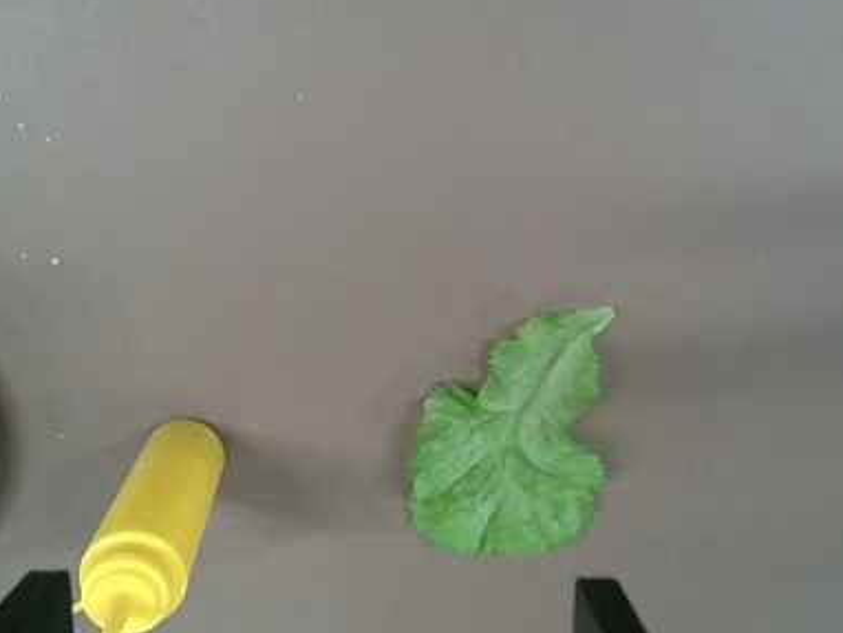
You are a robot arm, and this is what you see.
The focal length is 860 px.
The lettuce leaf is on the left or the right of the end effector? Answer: right
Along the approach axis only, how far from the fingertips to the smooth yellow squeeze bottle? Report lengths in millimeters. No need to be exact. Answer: 187 mm
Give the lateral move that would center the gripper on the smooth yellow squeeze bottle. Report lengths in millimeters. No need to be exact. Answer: left 94 mm
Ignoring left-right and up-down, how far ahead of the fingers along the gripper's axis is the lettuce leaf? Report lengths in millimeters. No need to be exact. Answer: 327 mm
